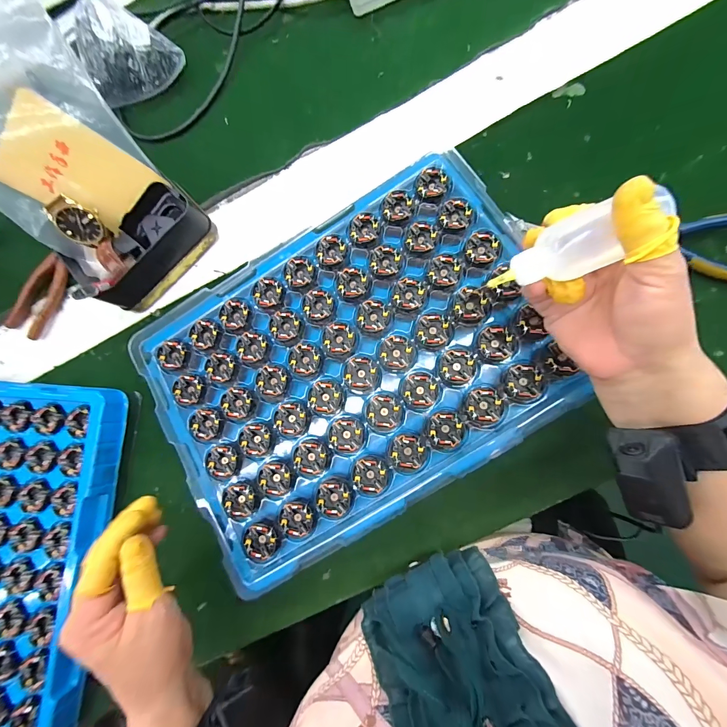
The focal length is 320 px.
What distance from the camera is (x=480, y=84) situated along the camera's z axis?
0.345 meters

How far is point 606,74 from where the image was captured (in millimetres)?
322

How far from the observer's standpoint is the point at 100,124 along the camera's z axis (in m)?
0.292

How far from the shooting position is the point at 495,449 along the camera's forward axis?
271 millimetres

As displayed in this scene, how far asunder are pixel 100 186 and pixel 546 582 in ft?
1.659

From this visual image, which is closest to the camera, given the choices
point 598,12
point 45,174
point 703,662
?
point 703,662

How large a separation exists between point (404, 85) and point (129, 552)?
520 millimetres

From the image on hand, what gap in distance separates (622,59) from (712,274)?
0.237m

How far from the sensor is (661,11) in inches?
12.39

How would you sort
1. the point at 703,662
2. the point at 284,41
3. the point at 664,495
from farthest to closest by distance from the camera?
the point at 284,41 → the point at 664,495 → the point at 703,662

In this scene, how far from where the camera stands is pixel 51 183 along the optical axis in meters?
0.301

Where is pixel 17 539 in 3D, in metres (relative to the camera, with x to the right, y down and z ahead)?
(-0.343, 0.175, 0.315)

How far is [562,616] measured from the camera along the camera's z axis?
7.25 inches

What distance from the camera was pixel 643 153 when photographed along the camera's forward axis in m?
0.307

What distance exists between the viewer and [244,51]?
0.394 metres

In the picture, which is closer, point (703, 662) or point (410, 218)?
point (703, 662)

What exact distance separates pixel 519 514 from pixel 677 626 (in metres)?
0.114

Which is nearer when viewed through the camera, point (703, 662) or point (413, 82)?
point (703, 662)

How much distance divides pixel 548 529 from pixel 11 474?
558mm

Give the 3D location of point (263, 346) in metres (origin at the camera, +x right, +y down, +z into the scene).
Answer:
(-0.096, -0.017, 0.307)

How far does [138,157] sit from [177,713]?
468 mm

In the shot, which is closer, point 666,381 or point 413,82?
point 666,381

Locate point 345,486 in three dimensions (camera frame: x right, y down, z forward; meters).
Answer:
(-0.015, 0.108, 0.279)
